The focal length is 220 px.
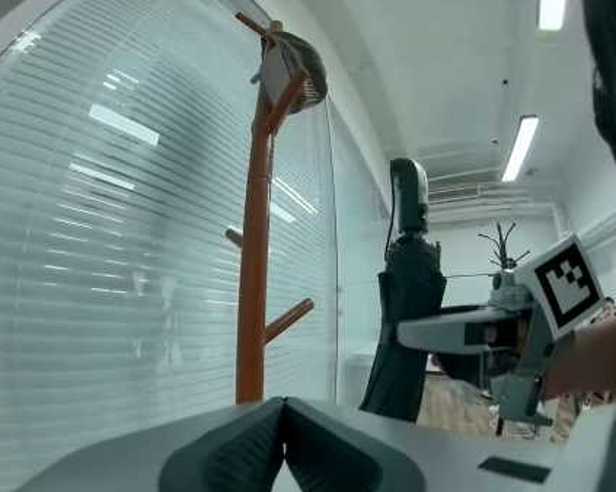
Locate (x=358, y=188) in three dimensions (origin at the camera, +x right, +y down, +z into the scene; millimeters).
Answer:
(342, -389, 1490)

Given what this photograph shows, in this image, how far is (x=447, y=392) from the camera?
2212 millimetres

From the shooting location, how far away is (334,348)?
794 mm

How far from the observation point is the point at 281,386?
0.49 metres

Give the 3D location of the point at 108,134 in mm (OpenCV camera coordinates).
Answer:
(-293, -189, 249)

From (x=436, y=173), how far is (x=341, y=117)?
265.1cm

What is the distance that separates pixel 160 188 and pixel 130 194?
5.6cm

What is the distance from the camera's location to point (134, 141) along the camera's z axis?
0.29 metres

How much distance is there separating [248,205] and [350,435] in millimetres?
252

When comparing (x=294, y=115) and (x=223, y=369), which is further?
(x=294, y=115)

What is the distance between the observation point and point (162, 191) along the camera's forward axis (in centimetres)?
32.5

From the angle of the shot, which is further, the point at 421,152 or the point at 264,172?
the point at 421,152

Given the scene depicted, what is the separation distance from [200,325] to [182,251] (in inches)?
5.32

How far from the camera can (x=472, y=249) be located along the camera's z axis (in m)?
3.16

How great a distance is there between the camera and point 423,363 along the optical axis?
0.20 m

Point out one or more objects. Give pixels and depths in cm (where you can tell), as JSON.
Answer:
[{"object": "held umbrella", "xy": [407, 316], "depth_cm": 21.1}, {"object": "stand", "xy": [254, 251], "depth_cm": 24.5}, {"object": "cap", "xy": [299, 67]}]

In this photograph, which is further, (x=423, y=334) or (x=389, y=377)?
(x=389, y=377)

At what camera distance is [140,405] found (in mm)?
208
